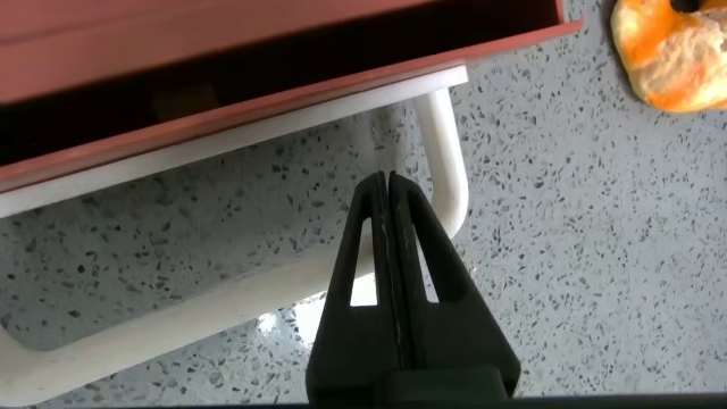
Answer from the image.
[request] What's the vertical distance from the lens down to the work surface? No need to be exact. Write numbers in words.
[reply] Fifteen centimetres.
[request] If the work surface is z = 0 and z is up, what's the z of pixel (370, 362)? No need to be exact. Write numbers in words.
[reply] Nine centimetres.
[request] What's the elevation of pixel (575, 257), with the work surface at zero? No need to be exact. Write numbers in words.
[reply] Zero centimetres.
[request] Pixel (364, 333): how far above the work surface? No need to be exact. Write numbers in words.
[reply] Eight centimetres.
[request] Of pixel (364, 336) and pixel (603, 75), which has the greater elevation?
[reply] Pixel (364, 336).
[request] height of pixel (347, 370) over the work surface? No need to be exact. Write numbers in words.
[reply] Nine centimetres.
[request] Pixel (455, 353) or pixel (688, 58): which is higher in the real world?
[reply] Pixel (455, 353).
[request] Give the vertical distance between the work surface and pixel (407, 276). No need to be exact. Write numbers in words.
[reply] Eight centimetres.
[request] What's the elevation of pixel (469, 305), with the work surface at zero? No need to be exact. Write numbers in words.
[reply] Nine centimetres.
